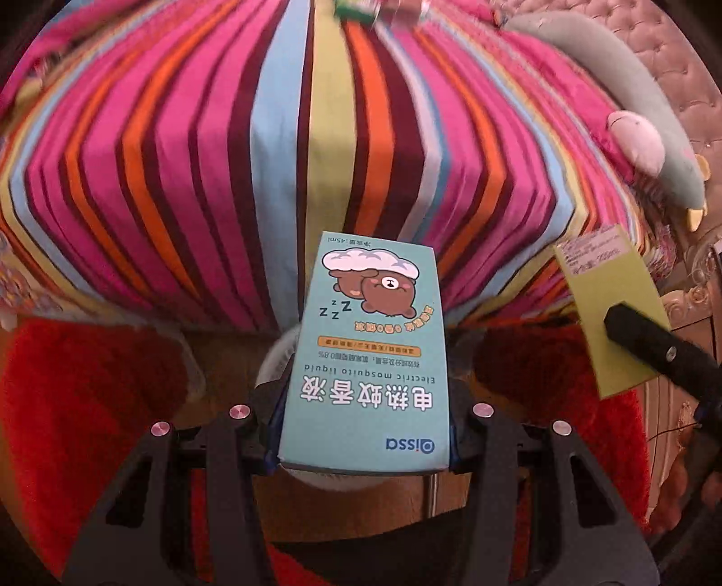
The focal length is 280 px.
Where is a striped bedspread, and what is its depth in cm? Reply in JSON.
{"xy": [315, 135], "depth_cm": 14.9}
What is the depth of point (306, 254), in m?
0.234
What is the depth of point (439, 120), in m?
0.177
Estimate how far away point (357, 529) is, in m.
0.469
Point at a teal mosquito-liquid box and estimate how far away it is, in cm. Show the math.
Pixel: (370, 360)
Endpoints: (295, 353), (446, 355)
Span in pixels = √((446 - 295)² + (355 - 353)²) = 151 px
True span ≈ 4.5 cm
Depth = focal length × true span / span in pixels = 280 × 4.5 / 151 = 8.3 cm
